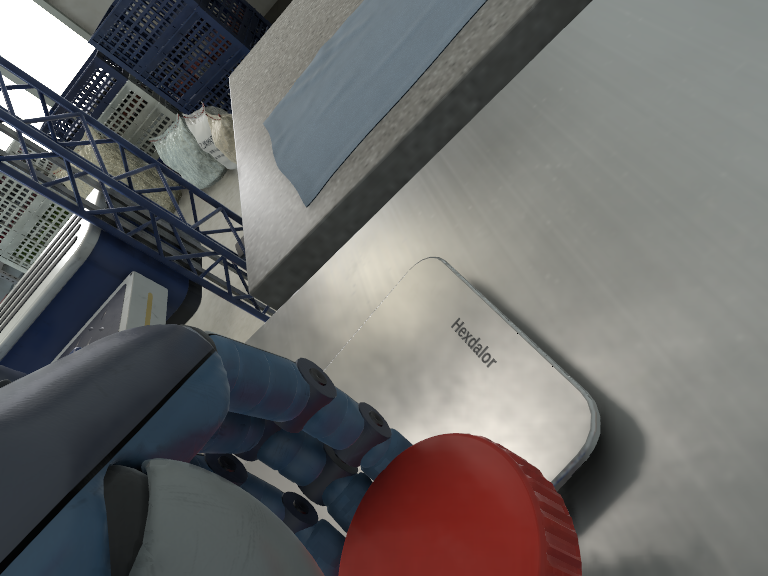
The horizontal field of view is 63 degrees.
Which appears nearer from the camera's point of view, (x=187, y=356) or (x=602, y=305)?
(x=187, y=356)

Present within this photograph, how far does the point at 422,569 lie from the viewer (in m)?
0.136

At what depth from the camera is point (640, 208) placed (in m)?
0.301

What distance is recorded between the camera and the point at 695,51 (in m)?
0.327

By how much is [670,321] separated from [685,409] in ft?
0.130

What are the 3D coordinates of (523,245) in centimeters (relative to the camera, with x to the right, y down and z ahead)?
(7.7, -2.4, 34.5)

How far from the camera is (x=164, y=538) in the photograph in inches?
2.80

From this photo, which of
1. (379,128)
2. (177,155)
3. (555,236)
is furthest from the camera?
(177,155)

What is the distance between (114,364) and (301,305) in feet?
1.293

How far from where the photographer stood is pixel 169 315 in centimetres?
77.7

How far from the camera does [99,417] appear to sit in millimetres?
79

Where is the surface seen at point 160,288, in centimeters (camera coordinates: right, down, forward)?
(-26.2, 0.1, 72.9)

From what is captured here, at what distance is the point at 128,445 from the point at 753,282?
243 mm

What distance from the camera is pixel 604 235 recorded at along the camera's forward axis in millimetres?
309

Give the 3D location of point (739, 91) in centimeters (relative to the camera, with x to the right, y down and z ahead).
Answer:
(16.8, -9.3, 29.5)

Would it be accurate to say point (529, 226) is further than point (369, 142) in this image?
No

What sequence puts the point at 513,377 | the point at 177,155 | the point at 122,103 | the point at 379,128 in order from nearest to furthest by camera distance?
1. the point at 513,377
2. the point at 379,128
3. the point at 177,155
4. the point at 122,103

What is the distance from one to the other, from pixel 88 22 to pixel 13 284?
6.970 feet

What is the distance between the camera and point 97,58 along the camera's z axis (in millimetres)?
3470

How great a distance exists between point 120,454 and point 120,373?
1.6cm

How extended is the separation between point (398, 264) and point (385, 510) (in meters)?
0.278

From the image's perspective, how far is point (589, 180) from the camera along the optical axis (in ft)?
1.097

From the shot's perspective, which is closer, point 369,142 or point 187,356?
point 187,356
